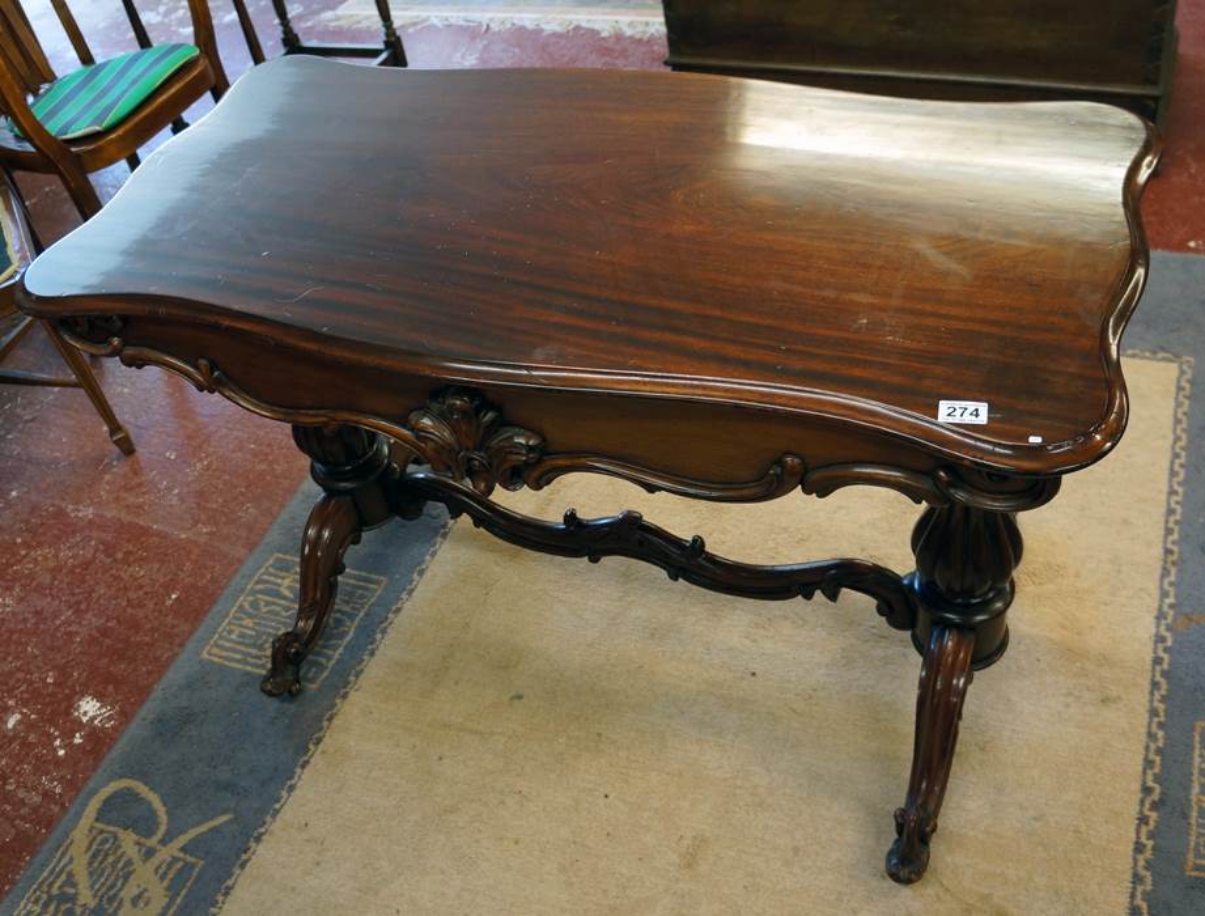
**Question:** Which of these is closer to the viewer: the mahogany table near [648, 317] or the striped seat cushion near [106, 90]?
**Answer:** the mahogany table

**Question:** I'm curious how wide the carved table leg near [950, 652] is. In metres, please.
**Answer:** 0.099 m

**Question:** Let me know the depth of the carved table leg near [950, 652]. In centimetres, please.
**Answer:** 214.7 cm

